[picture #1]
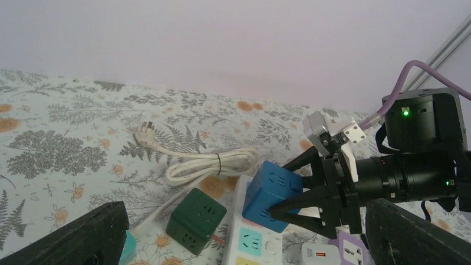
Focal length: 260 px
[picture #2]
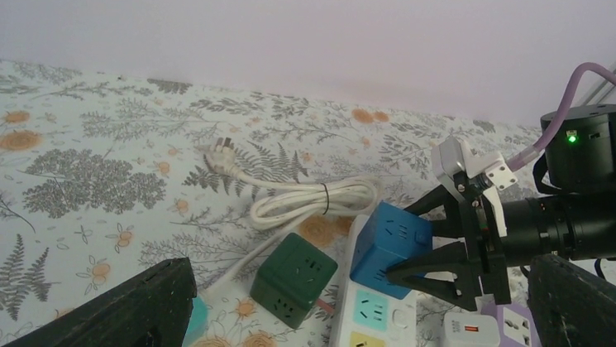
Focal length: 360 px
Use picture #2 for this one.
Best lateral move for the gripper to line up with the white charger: right.
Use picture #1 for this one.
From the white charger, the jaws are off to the left as seen in the photo.
